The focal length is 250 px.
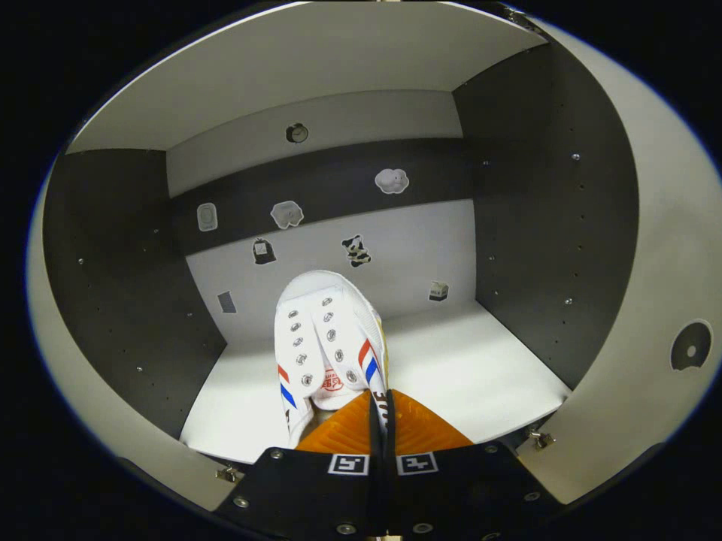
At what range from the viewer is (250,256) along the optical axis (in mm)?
386

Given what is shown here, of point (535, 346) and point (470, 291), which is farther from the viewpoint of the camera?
point (470, 291)

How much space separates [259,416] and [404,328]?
29.2cm

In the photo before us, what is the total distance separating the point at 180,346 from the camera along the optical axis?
26.7cm

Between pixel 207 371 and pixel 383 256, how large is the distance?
39.0 cm

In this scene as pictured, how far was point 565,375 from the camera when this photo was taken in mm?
173

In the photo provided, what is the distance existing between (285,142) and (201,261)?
0.274 m

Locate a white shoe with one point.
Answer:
[326,343]

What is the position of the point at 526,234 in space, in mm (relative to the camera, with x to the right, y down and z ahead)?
(197, -51, 235)

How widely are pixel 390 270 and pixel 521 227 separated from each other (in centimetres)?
23.9

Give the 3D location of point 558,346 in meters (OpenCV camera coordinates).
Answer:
(0.228, 0.101, 0.194)

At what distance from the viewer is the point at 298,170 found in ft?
1.112

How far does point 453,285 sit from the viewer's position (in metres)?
0.441

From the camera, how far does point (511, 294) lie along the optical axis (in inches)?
11.76

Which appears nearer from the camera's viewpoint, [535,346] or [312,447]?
[312,447]

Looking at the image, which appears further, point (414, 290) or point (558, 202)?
point (414, 290)

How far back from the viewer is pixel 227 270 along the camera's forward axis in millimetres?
388

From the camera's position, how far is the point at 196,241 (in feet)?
1.171
